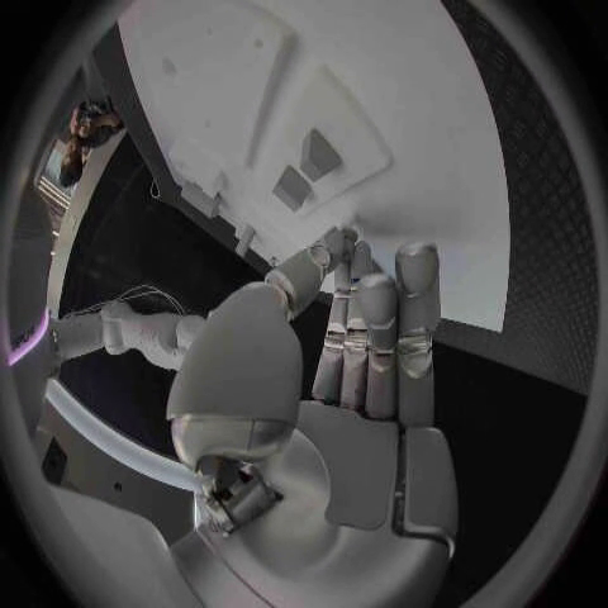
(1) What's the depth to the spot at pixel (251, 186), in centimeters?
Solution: 16.4 cm.
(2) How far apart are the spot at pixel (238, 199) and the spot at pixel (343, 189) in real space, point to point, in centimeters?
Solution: 16.7 cm.
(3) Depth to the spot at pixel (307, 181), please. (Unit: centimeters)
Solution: 10.8 cm.
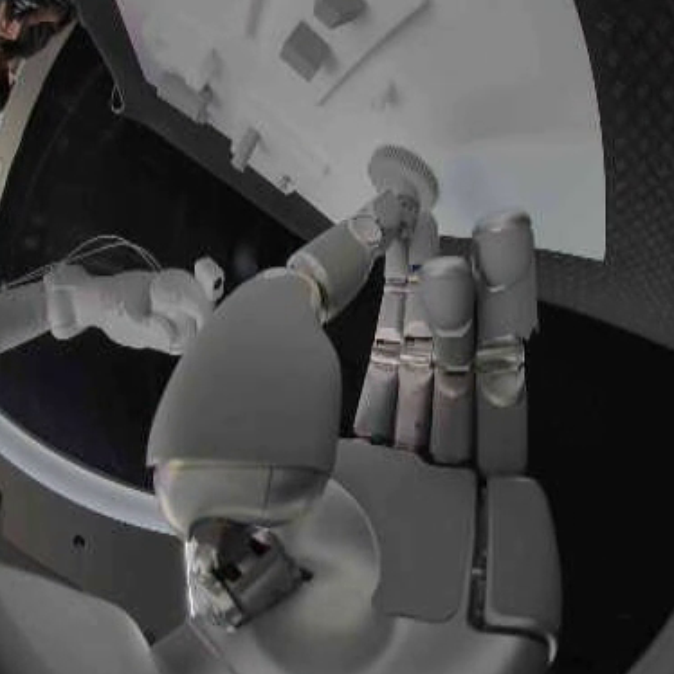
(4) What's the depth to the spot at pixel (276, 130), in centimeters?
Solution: 19.6 cm.
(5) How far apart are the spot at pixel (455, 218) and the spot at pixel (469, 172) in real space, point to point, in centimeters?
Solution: 6.3 cm.
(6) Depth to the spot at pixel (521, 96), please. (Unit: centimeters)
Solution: 6.7 cm.
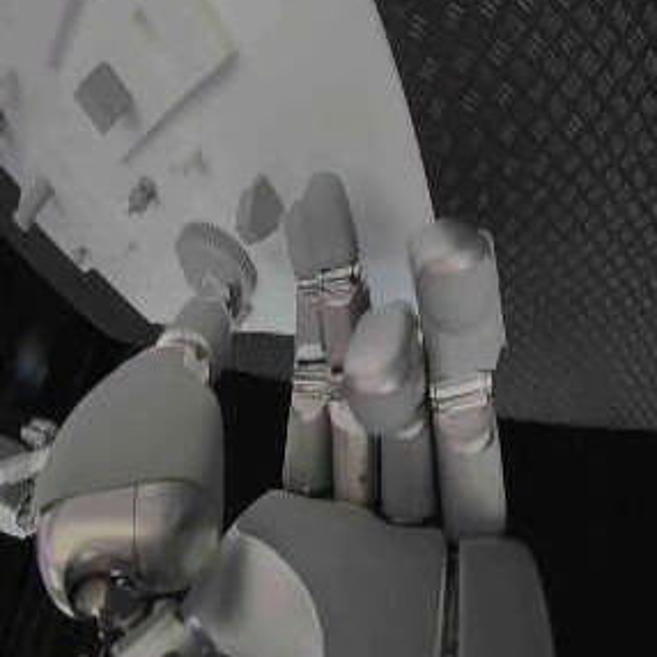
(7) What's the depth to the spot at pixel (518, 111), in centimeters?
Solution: 8.9 cm.
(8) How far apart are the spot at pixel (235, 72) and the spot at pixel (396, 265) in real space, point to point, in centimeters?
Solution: 10.6 cm.
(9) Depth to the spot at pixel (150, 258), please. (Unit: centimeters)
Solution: 23.9 cm.
